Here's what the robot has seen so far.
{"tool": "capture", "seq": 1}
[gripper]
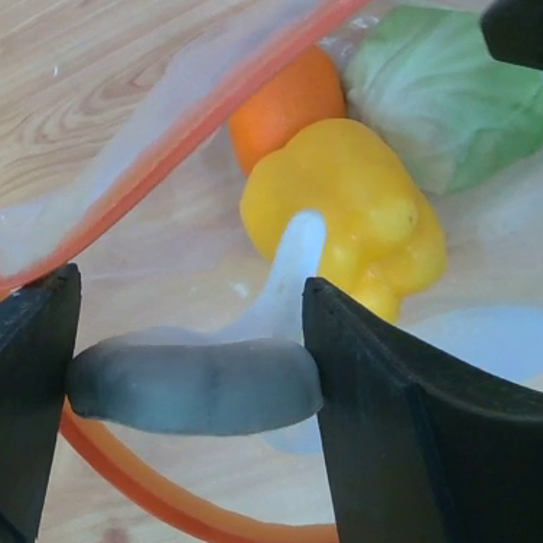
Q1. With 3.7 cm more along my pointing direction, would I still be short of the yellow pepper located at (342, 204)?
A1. yep

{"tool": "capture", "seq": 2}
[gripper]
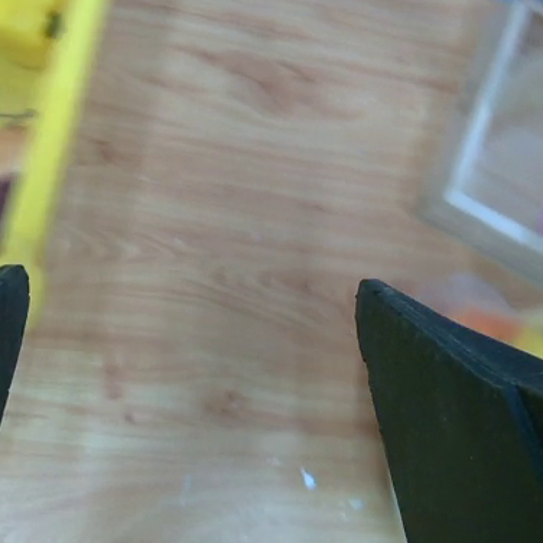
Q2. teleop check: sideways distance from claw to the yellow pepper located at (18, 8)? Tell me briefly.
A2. 13.3 cm left or so.

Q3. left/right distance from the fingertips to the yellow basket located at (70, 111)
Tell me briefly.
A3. 4.9 cm left, roughly.

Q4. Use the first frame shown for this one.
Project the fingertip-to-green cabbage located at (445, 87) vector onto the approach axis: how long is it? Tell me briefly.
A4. Close to 11.2 cm.

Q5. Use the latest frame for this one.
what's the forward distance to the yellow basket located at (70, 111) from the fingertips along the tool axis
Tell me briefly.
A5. Estimated 9.1 cm.

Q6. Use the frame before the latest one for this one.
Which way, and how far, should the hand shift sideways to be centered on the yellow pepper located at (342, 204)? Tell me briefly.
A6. 6.3 cm right or so.

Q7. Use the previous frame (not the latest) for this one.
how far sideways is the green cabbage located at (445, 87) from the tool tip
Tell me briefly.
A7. Probably 10.4 cm right.

